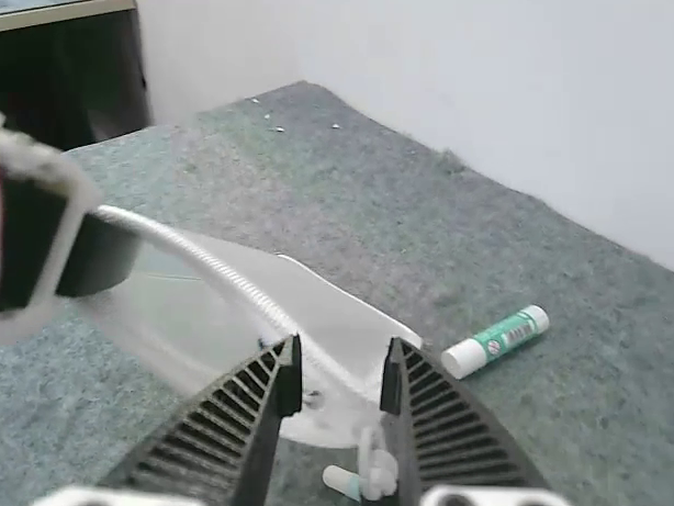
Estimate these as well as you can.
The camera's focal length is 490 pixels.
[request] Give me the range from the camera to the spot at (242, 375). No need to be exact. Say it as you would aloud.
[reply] one hundred ten millimetres
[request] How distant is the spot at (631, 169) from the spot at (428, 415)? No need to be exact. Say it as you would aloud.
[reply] four hundred fifty-seven millimetres
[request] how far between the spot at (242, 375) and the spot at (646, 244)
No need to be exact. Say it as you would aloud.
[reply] four hundred eighty-eight millimetres
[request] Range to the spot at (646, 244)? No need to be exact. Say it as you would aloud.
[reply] four hundred seventy-seven millimetres
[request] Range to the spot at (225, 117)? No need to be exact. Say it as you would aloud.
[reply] six hundred fifty-eight millimetres
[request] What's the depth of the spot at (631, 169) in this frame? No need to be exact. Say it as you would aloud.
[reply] four hundred fifty-eight millimetres
